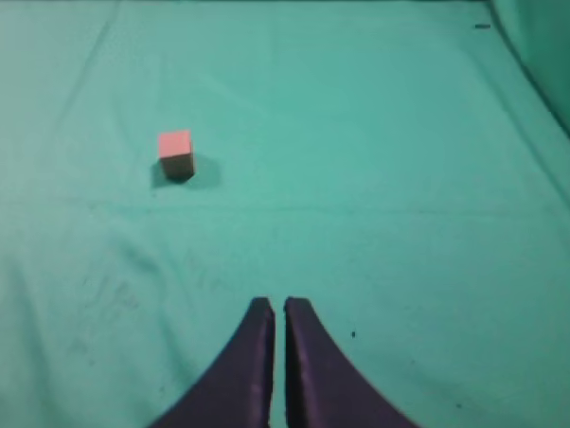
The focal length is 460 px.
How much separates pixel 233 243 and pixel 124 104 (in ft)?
0.91

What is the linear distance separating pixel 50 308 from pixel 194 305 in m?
0.12

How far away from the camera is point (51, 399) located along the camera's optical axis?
34.2 cm

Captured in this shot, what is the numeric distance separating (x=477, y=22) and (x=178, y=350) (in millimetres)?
631

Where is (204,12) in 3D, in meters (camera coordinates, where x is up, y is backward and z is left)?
(0.328, -0.751, 0.130)

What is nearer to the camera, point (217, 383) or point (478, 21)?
point (217, 383)

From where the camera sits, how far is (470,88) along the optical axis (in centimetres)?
57.9

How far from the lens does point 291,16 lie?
732 millimetres

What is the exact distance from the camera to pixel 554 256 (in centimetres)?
40.2

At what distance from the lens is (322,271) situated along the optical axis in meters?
0.41

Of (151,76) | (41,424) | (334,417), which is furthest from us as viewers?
(151,76)

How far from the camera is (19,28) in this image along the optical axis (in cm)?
72.6

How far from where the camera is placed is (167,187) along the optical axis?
1.596ft

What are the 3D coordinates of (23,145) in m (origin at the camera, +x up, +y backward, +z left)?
(0.080, -0.541, 0.305)

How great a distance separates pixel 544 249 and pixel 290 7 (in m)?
0.55

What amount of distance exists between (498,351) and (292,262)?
0.17 m

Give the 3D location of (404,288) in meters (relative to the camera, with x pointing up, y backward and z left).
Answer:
(-0.062, -0.390, -0.099)

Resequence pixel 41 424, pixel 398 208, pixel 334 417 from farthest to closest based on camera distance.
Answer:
pixel 398 208, pixel 41 424, pixel 334 417

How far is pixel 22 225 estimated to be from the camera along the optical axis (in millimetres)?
458

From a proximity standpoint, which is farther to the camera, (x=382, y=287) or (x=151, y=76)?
(x=151, y=76)

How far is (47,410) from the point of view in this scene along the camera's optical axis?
0.34 m

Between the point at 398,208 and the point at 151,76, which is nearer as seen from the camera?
the point at 398,208

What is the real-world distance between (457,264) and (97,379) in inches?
11.93
